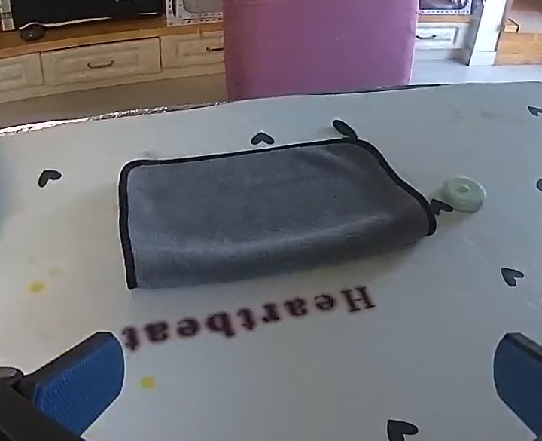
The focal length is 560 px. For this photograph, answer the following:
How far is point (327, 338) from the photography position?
0.472 m

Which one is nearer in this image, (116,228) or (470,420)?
(470,420)

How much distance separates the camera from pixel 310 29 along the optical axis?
6.553ft

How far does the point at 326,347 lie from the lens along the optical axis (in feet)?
1.519

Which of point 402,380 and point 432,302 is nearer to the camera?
point 402,380

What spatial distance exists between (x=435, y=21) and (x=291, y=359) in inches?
93.43

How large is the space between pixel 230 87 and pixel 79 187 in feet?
5.166

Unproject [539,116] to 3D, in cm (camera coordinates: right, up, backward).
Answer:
(40.5, 15.7, -77.2)

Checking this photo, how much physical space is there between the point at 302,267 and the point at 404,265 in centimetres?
10.2

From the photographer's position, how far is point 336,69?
2128 millimetres

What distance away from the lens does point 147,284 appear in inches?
19.21

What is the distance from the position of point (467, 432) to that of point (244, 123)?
1.529 ft

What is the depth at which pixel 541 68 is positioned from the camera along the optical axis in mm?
2645

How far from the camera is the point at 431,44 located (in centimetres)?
252.8

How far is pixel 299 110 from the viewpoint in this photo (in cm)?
74.1

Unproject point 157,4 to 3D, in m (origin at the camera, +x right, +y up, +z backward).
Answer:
(-0.467, 0.864, -2.125)

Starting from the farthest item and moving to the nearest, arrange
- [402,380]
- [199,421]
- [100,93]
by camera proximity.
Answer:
[100,93] → [402,380] → [199,421]

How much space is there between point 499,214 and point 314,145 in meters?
0.233

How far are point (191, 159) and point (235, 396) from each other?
1.006ft

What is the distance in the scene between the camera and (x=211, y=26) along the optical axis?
217.8 centimetres

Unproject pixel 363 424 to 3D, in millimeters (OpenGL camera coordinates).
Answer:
(69, -157, -409)

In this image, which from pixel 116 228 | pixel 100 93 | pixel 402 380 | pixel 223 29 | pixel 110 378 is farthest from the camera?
pixel 100 93

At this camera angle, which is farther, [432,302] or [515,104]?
[515,104]
